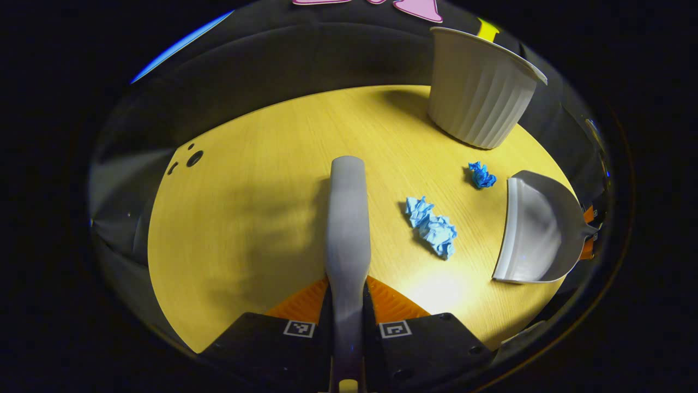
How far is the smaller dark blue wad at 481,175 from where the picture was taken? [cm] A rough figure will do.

Depth: 19 centimetres.

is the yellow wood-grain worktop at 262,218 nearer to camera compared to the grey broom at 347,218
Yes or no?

no

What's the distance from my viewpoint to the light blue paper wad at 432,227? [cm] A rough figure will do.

Depth: 17 centimetres.

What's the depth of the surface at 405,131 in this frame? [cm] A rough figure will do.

28 centimetres from the camera.

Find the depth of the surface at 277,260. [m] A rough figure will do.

It's roughly 0.17 metres from the lens.

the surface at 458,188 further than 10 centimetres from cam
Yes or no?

yes

